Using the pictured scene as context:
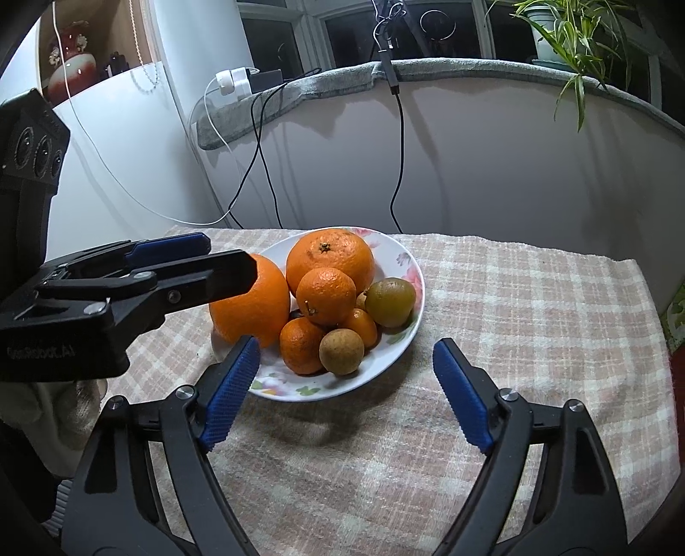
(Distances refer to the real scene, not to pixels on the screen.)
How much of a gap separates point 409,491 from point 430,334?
0.118 metres

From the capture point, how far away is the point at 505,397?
68 mm

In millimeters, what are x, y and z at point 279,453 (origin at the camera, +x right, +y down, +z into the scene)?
(-43, 122, 141)

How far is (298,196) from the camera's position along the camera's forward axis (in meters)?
0.514

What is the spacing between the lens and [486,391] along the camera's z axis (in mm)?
74

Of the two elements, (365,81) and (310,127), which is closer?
(365,81)

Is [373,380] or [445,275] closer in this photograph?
[373,380]

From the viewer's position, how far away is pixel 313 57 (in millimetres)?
859

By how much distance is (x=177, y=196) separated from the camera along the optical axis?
1.667 feet

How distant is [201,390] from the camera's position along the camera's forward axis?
0.073 m

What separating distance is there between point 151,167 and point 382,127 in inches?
18.97

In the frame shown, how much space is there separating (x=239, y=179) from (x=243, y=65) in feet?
1.331

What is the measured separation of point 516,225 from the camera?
14.51 inches

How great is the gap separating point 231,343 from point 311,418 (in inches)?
3.06

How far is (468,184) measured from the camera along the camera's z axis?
1.192 feet

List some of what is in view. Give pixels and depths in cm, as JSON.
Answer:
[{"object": "floral white plate", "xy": [299, 385], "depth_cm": 15.6}, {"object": "checked cloth", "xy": [514, 320], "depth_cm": 17.9}]

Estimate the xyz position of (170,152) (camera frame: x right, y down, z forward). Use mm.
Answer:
(-399, -270, 462)

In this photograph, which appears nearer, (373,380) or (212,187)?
(373,380)
